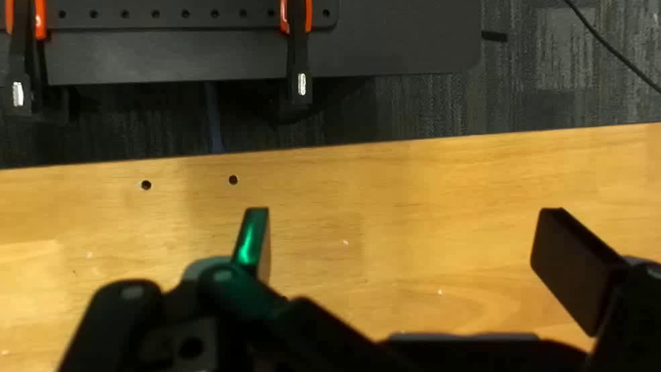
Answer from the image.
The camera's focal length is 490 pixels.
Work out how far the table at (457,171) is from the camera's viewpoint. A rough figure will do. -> 53 cm
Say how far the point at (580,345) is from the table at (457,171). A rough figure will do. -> 26 cm
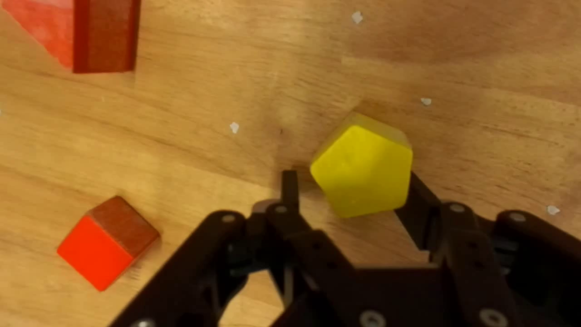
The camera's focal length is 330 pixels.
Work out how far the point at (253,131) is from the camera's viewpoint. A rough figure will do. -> 18 cm
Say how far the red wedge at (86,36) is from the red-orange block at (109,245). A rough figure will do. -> 10 cm
